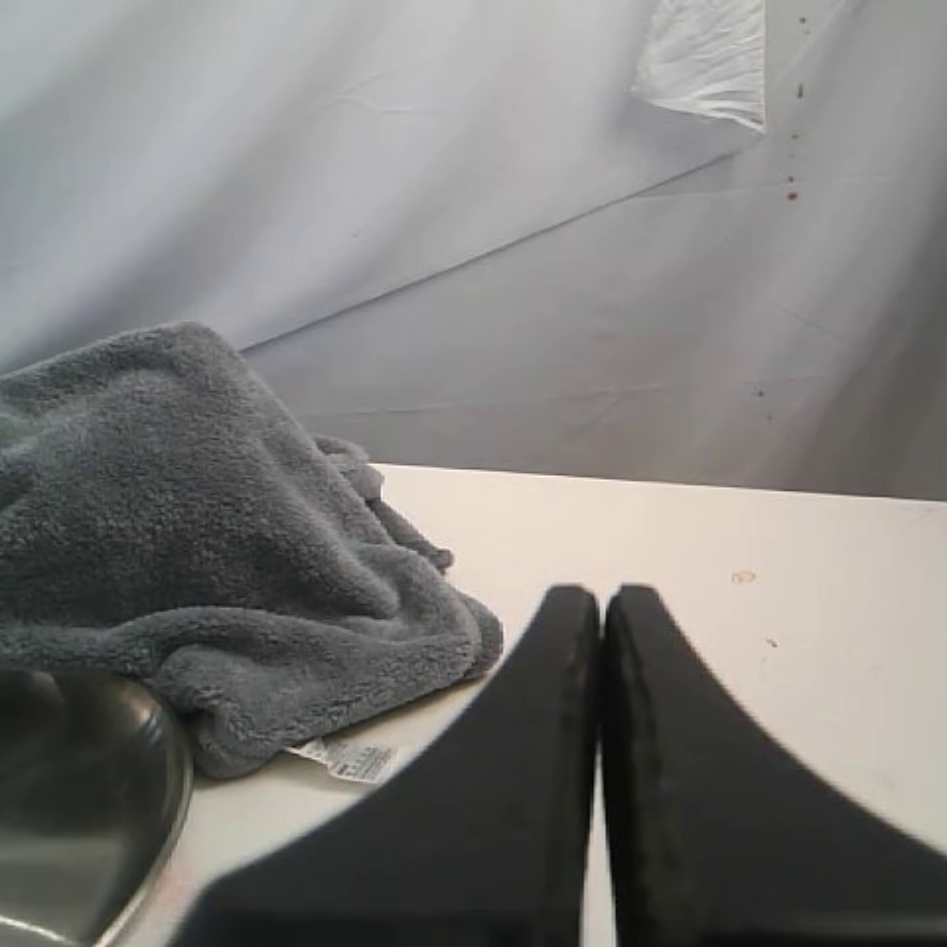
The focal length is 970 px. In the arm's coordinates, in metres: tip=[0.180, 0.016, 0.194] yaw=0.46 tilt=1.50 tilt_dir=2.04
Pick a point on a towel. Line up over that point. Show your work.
Towel: pixel (176, 515)
Where the gripper would land: below the picture
Offset right in the picture ≈ -0.192 m
Offset up in the picture ≈ 0.311 m
Picture right, in the arm's axes = (cos(yaw), sin(yaw)) = (cos(0.46), sin(0.46)) = (0.896, 0.444)
Picture up, in the arm's axes = (-sin(yaw), cos(yaw)) = (-0.444, 0.896)
Move = offset right * picture right + offset up * picture up = -0.192 * (0.896, 0.444) + 0.311 * (-0.444, 0.896) = (-0.310, 0.193) m
Target = tip + move = (0.180, 0.016) + (-0.310, 0.193) = (-0.130, 0.209) m
Length of the move = sqrt((-0.310)^2 + 0.193^2) = 0.365 m
Already lined up (within 0.02 m)? 0.365 >= 0.02, so no
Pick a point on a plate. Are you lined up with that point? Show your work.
Plate: pixel (48, 811)
Where the gripper would land: below the picture
Offset right in the picture ≈ -0.209 m
Offset up in the picture ≈ 0.196 m
Picture right, in the arm's axes = (cos(yaw), sin(yaw)) = (cos(0.46), sin(0.46)) = (0.896, 0.444)
Picture up, in the arm's axes = (-sin(yaw), cos(yaw)) = (-0.444, 0.896)
Move = offset right * picture right + offset up * picture up = -0.209 * (0.896, 0.444) + 0.196 * (-0.444, 0.896) = (-0.274, 0.083) m
Target = tip + move = (0.180, 0.016) + (-0.274, 0.083) = (-0.094, 0.099) m
Length of the move = sqrt((-0.274)^2 + 0.083^2) = 0.286 m
Lined up (within 0.02 m)? 0.286 >= 0.02, so no
